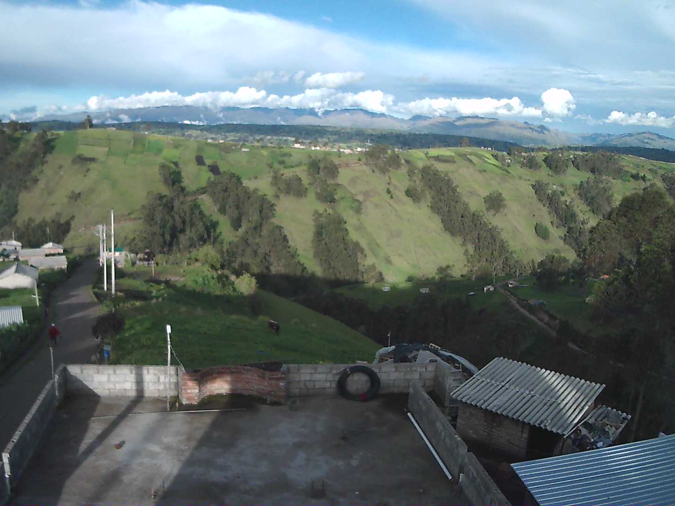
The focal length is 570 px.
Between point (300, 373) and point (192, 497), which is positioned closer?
point (192, 497)

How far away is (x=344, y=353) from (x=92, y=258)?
3479 cm

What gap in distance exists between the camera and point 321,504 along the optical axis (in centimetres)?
723

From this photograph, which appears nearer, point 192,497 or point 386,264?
point 192,497

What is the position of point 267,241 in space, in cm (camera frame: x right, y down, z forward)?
(-833, -135, 6724)

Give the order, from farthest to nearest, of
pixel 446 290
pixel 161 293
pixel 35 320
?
pixel 446 290
pixel 161 293
pixel 35 320

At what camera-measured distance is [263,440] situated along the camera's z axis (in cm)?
870

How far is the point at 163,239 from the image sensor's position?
208 ft

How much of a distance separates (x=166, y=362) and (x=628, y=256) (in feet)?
96.2

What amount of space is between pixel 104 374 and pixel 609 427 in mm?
9658

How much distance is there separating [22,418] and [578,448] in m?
15.0

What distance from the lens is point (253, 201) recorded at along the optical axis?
7297 cm

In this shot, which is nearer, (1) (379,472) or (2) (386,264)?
(1) (379,472)

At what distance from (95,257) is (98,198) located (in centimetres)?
2143

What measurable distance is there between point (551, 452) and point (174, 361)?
13.1 meters

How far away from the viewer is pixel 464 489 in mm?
7614

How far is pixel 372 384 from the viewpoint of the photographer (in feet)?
34.2

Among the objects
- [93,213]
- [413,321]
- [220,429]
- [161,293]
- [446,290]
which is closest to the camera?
[220,429]

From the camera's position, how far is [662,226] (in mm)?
33128

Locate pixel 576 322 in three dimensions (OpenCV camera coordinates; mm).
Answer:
(15785, 4590, 38995)

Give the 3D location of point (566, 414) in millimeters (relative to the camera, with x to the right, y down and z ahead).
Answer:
(4388, 3117, 11295)

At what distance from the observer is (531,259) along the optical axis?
79.6 metres

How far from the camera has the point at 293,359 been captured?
925 inches
